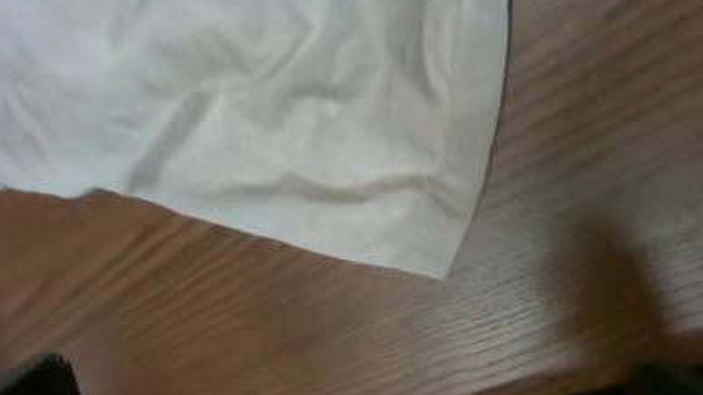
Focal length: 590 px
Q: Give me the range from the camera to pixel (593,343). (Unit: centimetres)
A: 34.1 centimetres.
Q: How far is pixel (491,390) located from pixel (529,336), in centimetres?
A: 4.4 centimetres.
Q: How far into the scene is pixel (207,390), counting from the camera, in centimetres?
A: 43.1 centimetres.
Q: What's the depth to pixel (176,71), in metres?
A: 0.342 metres.
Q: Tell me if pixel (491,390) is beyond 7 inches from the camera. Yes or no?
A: Yes.
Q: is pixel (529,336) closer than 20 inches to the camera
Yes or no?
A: Yes.
